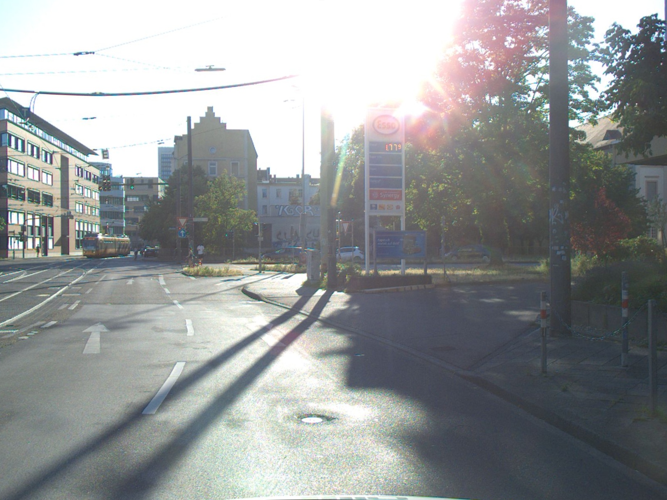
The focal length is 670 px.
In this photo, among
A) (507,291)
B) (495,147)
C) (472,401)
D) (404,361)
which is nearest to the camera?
(472,401)

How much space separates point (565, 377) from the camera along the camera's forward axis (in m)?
7.80

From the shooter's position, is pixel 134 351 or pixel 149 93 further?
pixel 149 93

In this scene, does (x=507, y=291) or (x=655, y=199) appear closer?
(x=655, y=199)

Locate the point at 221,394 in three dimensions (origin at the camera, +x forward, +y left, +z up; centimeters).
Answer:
(738, 123, -151)

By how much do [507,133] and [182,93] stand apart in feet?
61.6

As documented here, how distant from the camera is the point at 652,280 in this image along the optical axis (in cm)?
1111

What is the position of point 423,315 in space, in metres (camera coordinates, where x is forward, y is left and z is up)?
(15.18, -2.01, -1.41)

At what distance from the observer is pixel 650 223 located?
44.2 feet

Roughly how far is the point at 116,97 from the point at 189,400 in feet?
58.8

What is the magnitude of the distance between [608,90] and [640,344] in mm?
4887

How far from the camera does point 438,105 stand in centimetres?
4028

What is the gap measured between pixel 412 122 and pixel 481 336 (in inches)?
884

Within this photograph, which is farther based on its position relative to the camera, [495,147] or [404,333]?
[495,147]

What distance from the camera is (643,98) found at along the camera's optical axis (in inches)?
432

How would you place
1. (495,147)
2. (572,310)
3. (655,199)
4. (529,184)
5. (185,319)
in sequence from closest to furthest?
(572,310)
(655,199)
(185,319)
(495,147)
(529,184)

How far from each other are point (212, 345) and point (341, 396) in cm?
438

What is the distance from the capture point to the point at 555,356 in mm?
9266

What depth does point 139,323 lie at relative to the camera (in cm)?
1486

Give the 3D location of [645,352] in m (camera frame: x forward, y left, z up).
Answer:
(9.25, -4.24, -1.33)

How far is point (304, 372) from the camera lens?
8905 millimetres

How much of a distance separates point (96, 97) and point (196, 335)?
42.8 feet

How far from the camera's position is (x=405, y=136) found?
112 ft
